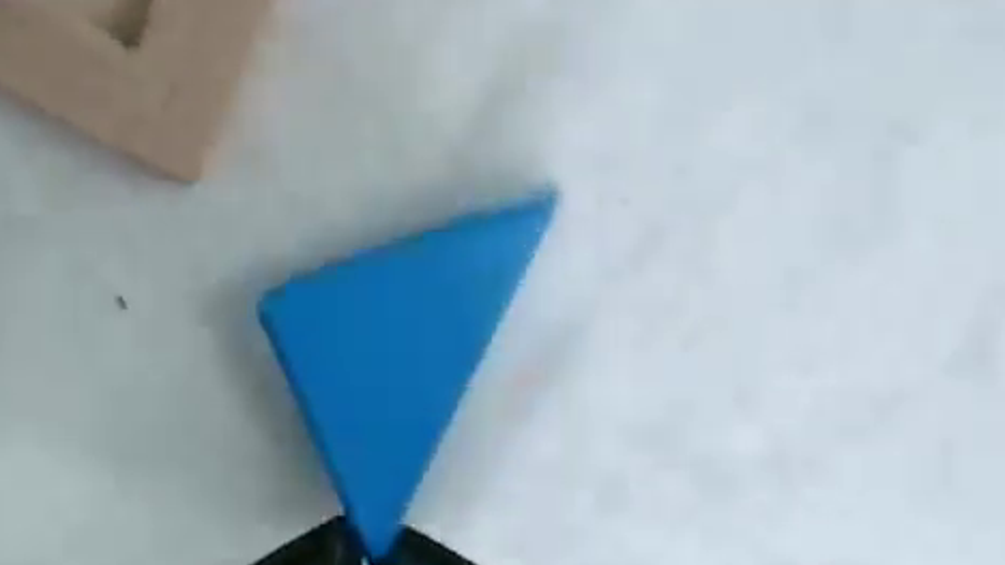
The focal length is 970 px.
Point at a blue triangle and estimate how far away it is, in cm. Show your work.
Pixel: (402, 336)
Opposite edges: (275, 287), (470, 382)
Apparent size = sqrt((470 - 275)^2 + (382 - 287)^2) = 217 px
Real size: about 2.5 cm
Depth = focal length * real size / apparent size = 970 * 2.5 / 217 = 11.2 cm
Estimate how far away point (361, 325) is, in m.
0.109
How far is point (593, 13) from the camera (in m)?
0.101
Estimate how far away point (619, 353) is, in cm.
11.6
